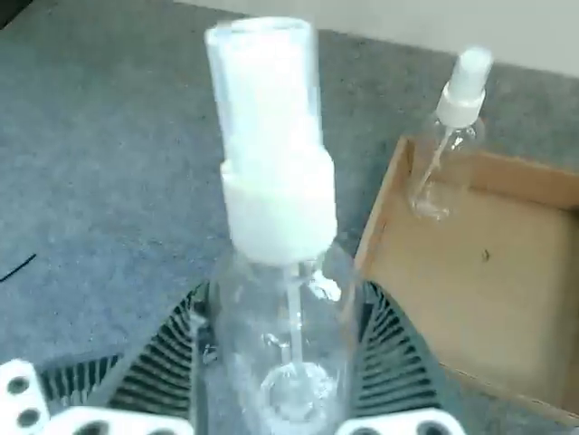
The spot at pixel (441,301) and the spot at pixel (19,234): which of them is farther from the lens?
The spot at pixel (19,234).
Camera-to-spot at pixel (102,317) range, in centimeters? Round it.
32 centimeters.
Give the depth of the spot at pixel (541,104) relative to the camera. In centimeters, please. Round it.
35 centimeters.
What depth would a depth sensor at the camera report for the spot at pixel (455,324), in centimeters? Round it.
28 centimeters.
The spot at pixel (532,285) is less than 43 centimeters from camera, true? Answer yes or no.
Yes.
